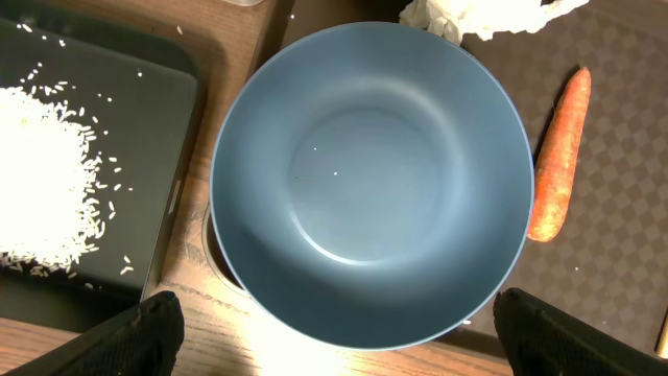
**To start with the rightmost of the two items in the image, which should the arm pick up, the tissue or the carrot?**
the carrot

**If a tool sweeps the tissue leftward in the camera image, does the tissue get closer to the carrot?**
no

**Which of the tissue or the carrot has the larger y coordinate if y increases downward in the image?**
the carrot

